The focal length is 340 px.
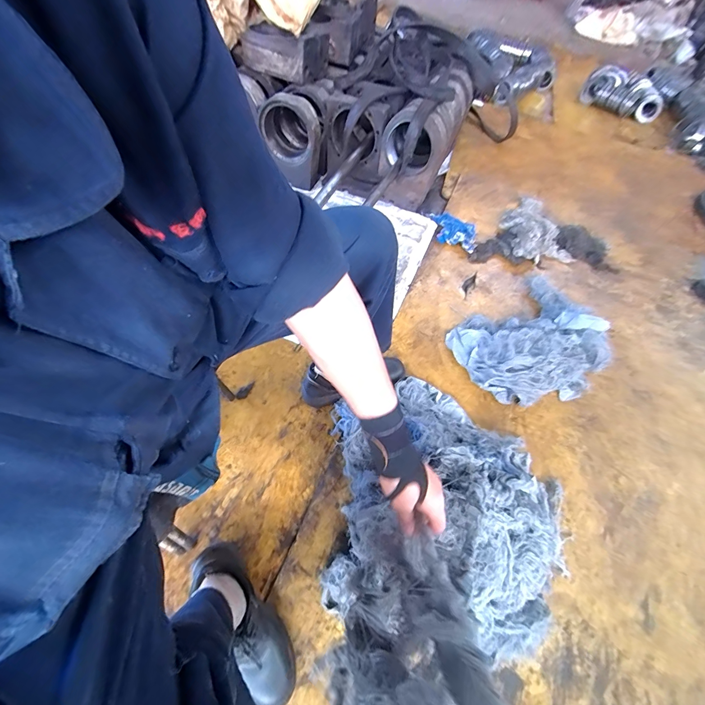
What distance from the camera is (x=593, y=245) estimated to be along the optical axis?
122.9cm

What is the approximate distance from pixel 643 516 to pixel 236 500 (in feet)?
2.98

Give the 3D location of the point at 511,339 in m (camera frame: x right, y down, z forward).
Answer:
(0.422, -0.034, 0.891)

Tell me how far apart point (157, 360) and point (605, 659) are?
91.3 centimetres

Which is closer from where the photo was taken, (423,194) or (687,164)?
(423,194)

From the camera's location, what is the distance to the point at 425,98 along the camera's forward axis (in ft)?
4.13

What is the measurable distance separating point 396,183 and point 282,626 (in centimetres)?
139.1

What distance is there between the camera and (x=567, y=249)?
1228 millimetres

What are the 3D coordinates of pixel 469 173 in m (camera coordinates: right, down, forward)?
(0.534, -0.821, 1.540)

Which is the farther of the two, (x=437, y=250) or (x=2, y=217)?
(x=437, y=250)

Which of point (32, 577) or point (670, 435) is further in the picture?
point (670, 435)

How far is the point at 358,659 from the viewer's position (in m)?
0.34

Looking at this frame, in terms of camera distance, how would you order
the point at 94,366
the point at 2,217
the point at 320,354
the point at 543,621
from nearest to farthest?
the point at 2,217, the point at 94,366, the point at 320,354, the point at 543,621

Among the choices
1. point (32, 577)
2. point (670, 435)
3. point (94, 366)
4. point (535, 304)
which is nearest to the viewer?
point (32, 577)

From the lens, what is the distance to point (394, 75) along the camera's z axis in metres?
1.40

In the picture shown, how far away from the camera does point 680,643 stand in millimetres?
641

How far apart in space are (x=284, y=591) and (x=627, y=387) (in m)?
1.01

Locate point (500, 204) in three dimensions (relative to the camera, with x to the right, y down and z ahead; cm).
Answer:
(60.7, -60.9, 138.3)

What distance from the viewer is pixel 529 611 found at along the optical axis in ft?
1.98

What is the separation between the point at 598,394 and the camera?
3.033 ft

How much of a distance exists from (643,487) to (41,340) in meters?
1.10

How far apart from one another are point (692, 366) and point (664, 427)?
0.890 feet

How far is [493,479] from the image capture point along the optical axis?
0.68 meters
